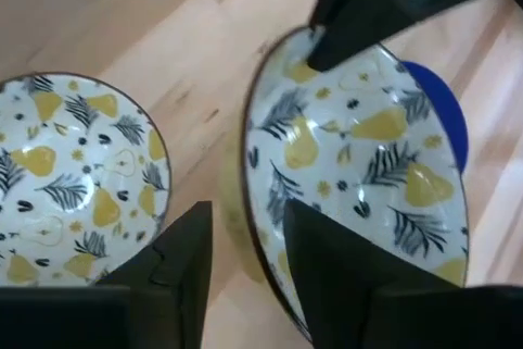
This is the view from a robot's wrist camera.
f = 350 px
Operator question: is the patterned cream-white ceramic bowl near column 49, row 174 on the right of the gripper? Reply YES or NO.
=> NO.
Approach-axis distance from fingertips to the patterned cream-white ceramic bowl near column 49, row 174, please.
=> ~11.6 cm.
